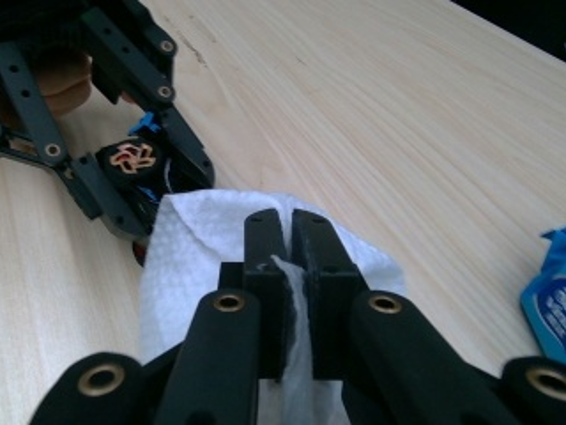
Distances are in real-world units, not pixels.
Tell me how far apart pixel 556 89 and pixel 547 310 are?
0.28 m

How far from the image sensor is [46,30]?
0.15 meters

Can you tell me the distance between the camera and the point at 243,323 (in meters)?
0.06

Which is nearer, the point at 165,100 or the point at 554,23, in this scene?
the point at 165,100

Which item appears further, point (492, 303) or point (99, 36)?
point (492, 303)

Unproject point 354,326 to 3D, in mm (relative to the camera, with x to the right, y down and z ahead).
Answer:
(12, 20, 68)

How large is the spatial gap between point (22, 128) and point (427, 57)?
1.151ft

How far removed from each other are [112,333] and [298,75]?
0.25 meters

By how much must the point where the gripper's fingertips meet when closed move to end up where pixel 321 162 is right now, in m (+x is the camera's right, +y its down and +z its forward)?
(0.026, -0.039, 0.142)

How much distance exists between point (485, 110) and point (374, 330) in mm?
319

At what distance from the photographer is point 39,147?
0.14 meters

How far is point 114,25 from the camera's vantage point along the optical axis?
15.6 centimetres

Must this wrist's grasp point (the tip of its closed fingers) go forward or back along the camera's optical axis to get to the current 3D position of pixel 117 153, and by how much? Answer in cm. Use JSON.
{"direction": "forward", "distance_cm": 3.7}

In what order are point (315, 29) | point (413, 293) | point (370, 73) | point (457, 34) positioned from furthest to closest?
point (457, 34) → point (315, 29) → point (370, 73) → point (413, 293)

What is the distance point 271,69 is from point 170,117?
178 millimetres

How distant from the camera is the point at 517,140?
11.96 inches

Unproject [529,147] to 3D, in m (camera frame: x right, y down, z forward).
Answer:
(0.180, -0.048, 0.300)

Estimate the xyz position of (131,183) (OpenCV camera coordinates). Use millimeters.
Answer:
(-61, -12, 150)

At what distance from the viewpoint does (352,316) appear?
6.9cm

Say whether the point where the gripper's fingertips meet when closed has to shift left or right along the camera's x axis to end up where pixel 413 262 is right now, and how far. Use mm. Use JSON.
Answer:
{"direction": "right", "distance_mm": 71}

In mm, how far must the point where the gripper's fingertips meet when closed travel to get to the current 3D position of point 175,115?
86

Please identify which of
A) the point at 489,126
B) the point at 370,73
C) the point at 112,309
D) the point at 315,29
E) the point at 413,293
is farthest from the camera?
the point at 315,29

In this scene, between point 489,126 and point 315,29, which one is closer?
point 489,126

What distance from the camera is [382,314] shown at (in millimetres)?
67

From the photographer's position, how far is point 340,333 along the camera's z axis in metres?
0.08

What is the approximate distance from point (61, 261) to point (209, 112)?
0.14 meters

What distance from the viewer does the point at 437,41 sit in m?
0.40
